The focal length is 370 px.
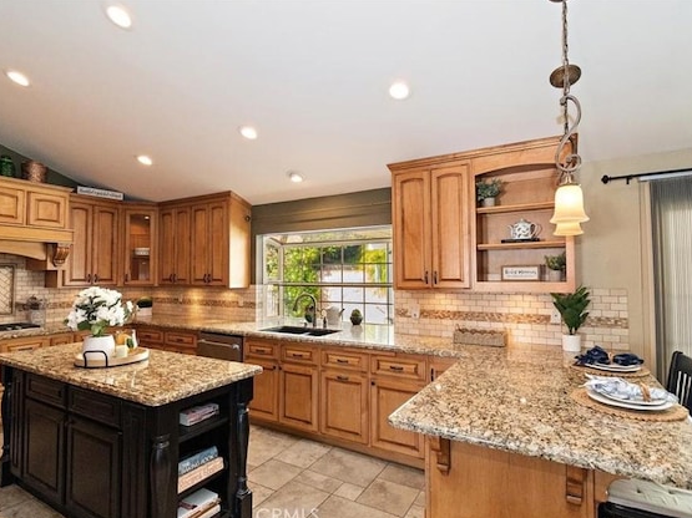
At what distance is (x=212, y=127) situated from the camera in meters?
3.22

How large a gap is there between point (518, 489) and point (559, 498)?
14 centimetres

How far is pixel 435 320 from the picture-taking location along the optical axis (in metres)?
3.37

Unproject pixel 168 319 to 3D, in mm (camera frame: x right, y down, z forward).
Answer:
(-2231, 765, 4712)

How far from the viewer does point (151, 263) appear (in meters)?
4.89

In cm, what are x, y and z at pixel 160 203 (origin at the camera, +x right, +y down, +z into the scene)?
(-244, -73, 492)

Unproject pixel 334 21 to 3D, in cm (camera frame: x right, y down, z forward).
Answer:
(-6, -130, 204)

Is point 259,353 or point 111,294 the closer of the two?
point 111,294

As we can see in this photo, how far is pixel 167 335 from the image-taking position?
4.27 meters

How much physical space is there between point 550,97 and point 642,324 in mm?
1721

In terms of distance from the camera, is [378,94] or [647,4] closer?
[647,4]

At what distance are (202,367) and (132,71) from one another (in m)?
2.15

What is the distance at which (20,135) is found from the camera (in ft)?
12.8

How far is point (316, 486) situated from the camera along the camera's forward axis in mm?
2634

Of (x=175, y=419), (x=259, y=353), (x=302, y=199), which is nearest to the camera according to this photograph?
(x=175, y=419)

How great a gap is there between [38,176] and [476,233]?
178 inches

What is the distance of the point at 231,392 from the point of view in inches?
86.3

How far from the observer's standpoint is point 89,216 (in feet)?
14.9

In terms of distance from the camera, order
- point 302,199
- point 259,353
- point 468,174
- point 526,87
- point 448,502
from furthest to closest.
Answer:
point 302,199
point 259,353
point 468,174
point 526,87
point 448,502

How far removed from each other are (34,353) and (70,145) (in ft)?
7.66

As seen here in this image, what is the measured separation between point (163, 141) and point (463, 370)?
3312 millimetres

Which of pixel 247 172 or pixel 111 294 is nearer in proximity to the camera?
pixel 111 294

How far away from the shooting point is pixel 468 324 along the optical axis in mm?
3215
